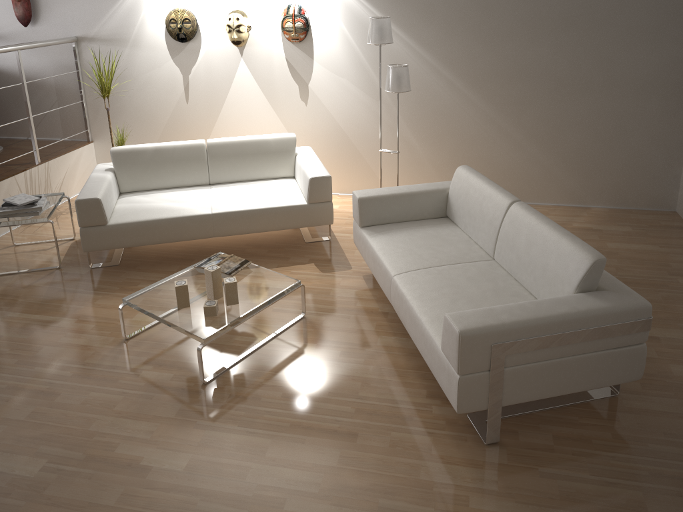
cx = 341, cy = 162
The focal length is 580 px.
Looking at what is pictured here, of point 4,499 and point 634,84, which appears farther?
point 634,84

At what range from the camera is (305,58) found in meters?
5.25

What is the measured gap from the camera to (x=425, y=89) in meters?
5.10

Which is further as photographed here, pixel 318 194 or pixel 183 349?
pixel 318 194

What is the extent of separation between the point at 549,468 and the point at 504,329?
60cm

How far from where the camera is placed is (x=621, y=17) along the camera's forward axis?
4616 millimetres

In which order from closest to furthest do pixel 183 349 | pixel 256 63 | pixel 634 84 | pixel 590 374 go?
pixel 590 374, pixel 183 349, pixel 634 84, pixel 256 63

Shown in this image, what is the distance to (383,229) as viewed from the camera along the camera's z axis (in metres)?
3.76

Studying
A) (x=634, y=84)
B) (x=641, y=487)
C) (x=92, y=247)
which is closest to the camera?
(x=641, y=487)

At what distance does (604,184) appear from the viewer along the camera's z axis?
502 cm

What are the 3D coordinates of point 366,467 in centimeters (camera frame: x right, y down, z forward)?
(10, 126, 241)

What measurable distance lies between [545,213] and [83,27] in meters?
4.61

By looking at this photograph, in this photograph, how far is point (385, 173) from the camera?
17.7 ft

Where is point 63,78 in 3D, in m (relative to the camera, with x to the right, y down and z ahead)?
(-2.77, -0.84, 5.82)

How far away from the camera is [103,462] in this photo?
8.10 ft

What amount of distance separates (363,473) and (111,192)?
2.80 metres

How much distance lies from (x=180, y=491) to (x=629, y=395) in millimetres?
2071

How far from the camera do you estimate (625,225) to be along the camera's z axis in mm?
4693

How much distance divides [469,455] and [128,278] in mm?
2604

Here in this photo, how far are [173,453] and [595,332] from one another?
1866mm

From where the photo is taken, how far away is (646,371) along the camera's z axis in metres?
2.95

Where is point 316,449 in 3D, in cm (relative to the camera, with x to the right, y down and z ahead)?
(-11, 123, 251)

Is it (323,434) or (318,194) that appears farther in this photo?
(318,194)
